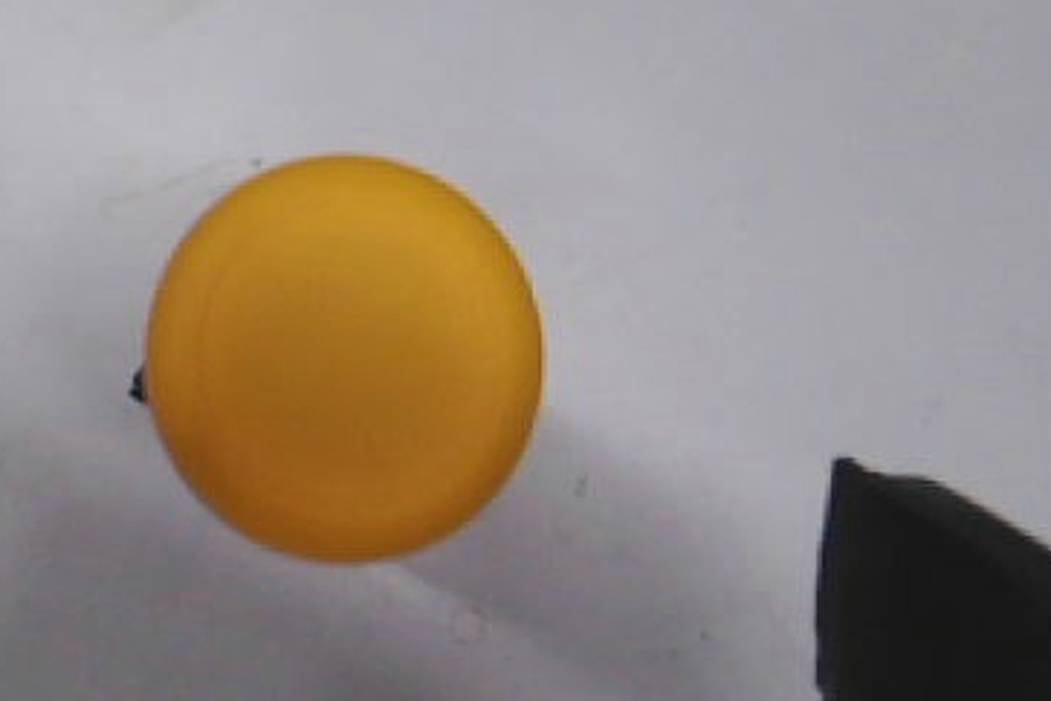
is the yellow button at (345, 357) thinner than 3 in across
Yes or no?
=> yes
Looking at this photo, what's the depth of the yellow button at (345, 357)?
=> Looks like 13.5 cm.
